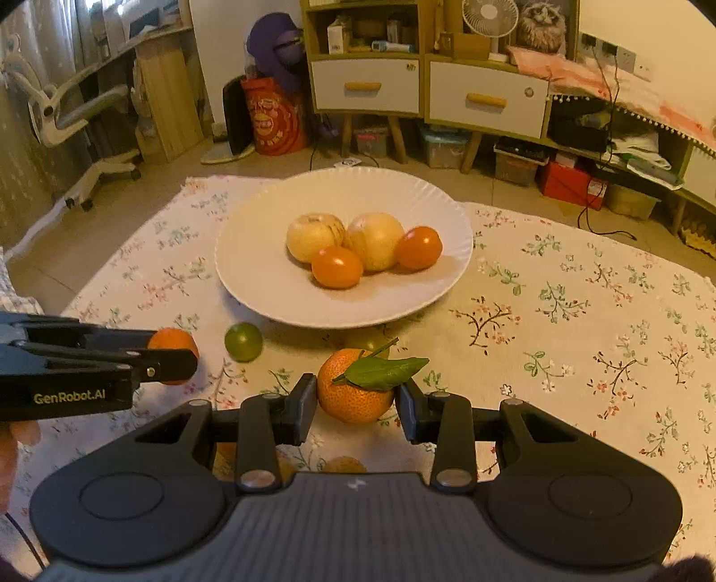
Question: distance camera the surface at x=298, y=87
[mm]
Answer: 1049mm

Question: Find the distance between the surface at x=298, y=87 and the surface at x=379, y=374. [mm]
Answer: 1271mm

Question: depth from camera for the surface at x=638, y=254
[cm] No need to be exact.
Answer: 28cm

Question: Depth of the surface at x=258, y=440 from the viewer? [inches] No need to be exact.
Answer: 3in

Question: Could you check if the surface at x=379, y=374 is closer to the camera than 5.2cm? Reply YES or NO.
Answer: NO

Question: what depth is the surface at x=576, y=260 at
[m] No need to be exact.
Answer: 0.28m

